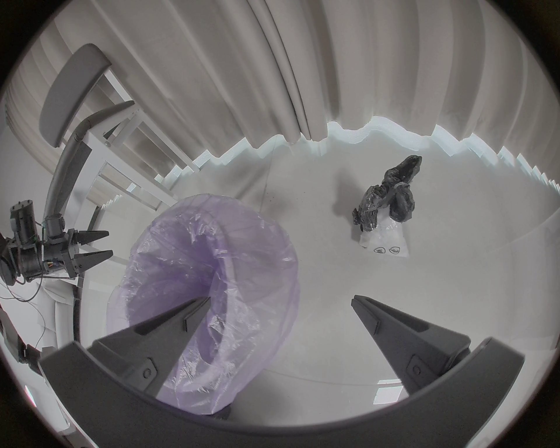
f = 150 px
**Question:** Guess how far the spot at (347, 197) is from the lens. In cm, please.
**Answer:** 37.3 centimetres

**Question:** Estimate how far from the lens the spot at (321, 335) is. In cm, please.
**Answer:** 26.4 centimetres

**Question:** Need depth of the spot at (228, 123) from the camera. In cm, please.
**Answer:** 52.3 centimetres

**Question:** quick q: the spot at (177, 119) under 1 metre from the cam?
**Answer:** yes

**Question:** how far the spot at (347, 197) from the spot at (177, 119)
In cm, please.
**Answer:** 75.1 centimetres

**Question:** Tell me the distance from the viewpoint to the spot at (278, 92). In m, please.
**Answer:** 0.330 metres

